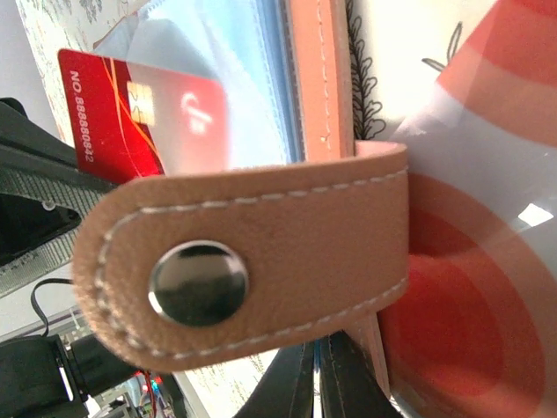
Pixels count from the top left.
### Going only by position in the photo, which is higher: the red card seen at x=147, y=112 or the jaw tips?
The red card seen at x=147, y=112.

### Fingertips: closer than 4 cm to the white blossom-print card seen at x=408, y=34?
No.

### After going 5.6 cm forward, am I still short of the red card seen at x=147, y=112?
No.

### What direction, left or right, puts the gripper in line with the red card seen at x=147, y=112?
Left.

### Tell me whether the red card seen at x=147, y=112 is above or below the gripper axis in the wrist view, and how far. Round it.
5 cm up.

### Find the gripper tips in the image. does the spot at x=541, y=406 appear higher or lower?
Lower.

